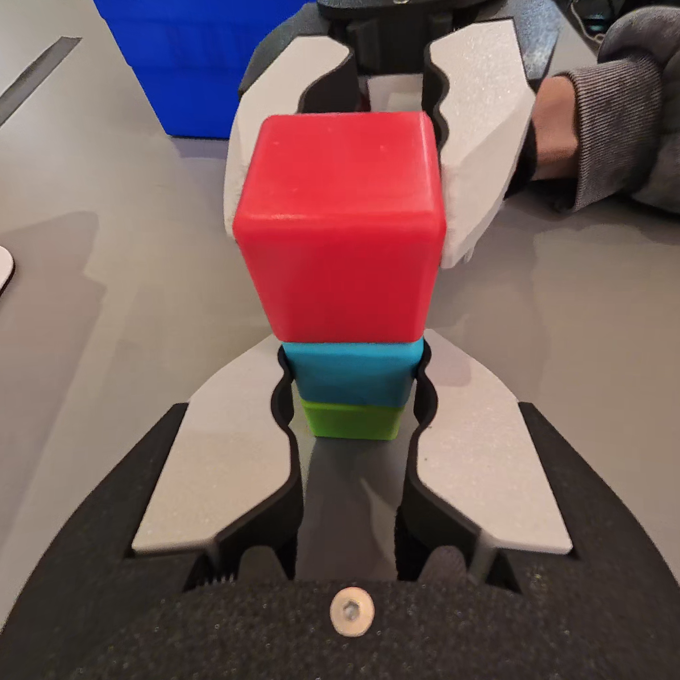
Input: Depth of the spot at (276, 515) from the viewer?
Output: It's 2.7 inches away.
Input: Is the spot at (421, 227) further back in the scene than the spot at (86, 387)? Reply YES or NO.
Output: NO
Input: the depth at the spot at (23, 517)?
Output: I'd estimate 6.3 inches.
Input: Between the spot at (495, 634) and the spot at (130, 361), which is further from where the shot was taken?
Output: I think the spot at (130, 361).
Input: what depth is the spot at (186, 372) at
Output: That's 7.8 inches.
